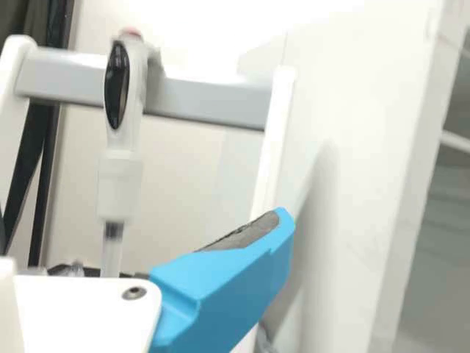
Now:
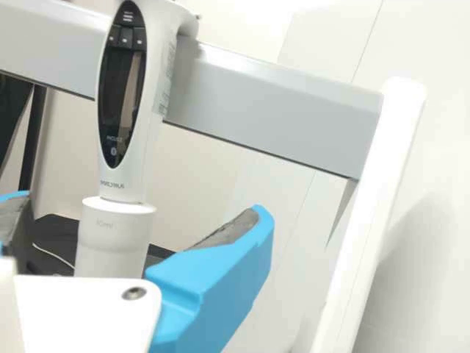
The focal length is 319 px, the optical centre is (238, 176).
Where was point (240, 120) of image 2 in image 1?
[192, 105]
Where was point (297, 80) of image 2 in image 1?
[222, 78]
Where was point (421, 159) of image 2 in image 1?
[318, 123]
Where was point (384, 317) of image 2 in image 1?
[313, 232]
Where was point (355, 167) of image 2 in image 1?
[263, 122]
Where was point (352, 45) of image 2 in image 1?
[275, 64]
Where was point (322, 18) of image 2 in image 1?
[257, 51]
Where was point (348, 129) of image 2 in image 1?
[255, 101]
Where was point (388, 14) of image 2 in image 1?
[291, 40]
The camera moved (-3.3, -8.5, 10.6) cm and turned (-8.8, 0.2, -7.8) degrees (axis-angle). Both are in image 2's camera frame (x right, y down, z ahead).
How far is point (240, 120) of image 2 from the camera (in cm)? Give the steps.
In image 1: (192, 105)
Lens distortion: small
With the camera's turn undone = (192, 105) rotated by (8.8, -0.2, 7.8) degrees = (203, 45)
Disparity in y = 45 - 120 = -75 px
Pixels from centre = 45 - 176 = -131 px
Depth = (focal length * move down - pixels from centre * move ahead) / disparity = (319 * (-8.5) - (-131) * 10.6) / (-75) = (-2711.5 - (-1388.6)) / (-75) = -1322.9 / (-75) = 17.6 cm
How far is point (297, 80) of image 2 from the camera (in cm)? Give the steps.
In image 1: (222, 78)
Lens distortion: small
With the camera's turn undone = (222, 78) rotated by (8.8, -0.2, 7.8) degrees = (238, 20)
Disparity in y = 20 - 80 = -60 px
Pixels from centre = 20 - 176 = -156 px
Depth = (focal length * move down - pixels from centre * move ahead) / disparity = (319 * (-8.5) - (-156) * 10.6) / (-60) = (-2711.5 - (-1653.6)) / (-60) = -1057.9 / (-60) = 17.6 cm
